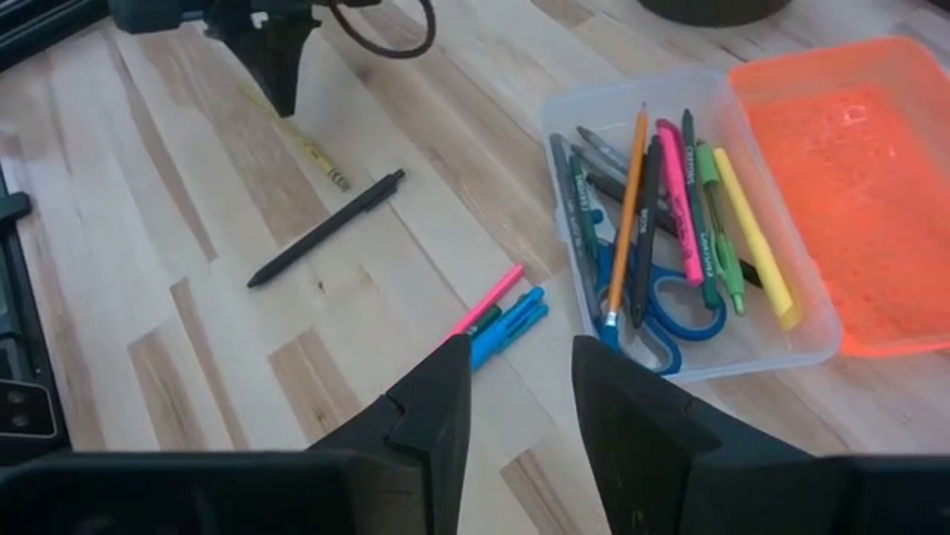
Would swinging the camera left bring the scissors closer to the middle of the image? no
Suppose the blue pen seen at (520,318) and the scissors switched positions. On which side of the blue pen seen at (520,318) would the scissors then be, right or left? left
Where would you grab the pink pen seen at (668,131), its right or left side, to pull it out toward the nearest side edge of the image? right
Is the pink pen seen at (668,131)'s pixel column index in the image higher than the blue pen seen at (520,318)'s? yes
